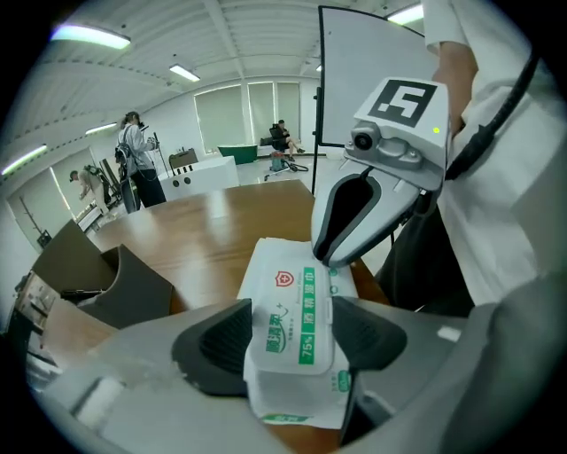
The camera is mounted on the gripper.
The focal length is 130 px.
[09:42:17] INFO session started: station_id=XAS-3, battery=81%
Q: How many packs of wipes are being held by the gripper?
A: There is one pack of wipes in the gripper.
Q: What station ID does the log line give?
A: The station ID is XAS-3.
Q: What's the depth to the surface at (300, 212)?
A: The surface at (300, 212) sits about 0.31 m away.
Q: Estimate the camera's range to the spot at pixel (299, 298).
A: Maybe 0.10 m.
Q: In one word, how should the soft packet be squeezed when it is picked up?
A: Gently
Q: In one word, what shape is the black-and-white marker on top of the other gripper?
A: Square
